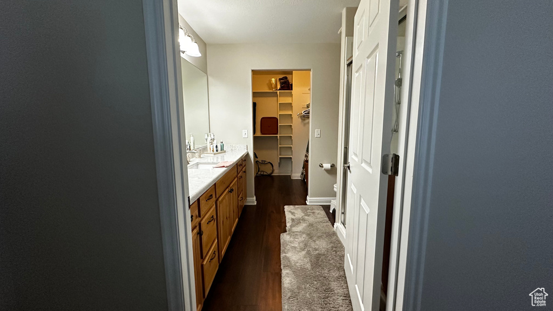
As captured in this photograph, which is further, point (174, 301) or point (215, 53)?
point (215, 53)

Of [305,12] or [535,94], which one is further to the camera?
[305,12]

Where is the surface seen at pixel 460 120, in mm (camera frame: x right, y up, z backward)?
(580, 112, -637)

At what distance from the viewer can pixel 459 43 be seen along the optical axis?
609mm

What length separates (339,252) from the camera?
1936mm

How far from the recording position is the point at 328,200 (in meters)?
3.15

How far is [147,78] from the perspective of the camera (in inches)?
24.9

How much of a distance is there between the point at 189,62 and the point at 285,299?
2.54 m

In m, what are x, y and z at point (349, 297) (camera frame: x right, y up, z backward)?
(0.51, -1.00, -1.42)

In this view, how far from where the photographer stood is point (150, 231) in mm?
700

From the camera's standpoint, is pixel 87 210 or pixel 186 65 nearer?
pixel 87 210

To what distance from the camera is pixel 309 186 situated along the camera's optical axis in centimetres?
317

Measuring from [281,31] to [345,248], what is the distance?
2.56 m

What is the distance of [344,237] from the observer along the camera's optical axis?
2068 mm

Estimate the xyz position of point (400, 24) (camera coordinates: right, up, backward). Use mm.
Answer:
(881, 931, -1437)

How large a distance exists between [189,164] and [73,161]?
1.53 metres

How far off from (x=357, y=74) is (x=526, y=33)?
30.2 inches

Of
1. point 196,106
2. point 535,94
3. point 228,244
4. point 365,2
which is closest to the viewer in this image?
point 535,94

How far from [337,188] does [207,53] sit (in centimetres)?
261

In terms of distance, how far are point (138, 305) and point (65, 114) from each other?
2.28ft

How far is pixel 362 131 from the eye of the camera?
3.77 ft

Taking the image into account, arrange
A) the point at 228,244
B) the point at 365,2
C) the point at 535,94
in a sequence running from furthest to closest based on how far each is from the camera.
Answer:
1. the point at 228,244
2. the point at 365,2
3. the point at 535,94

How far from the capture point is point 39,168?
2.09ft
